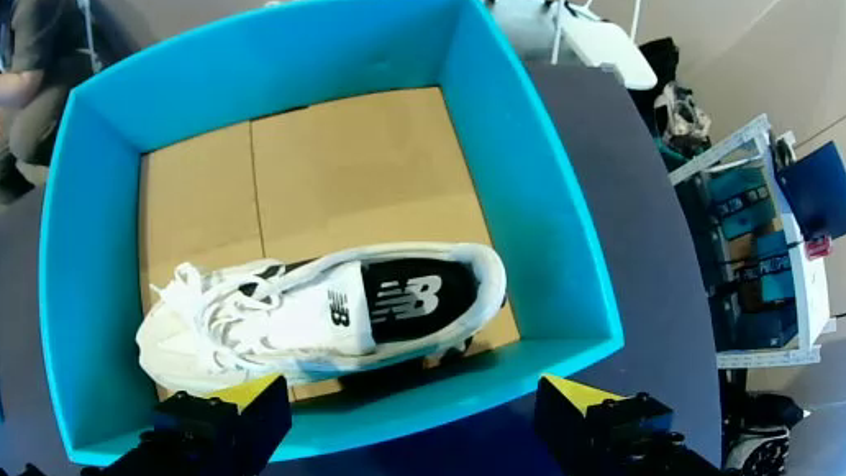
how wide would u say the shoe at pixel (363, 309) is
2.7 inches
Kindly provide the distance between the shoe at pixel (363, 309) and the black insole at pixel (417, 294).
3.0 inches
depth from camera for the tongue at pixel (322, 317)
7.5 inches
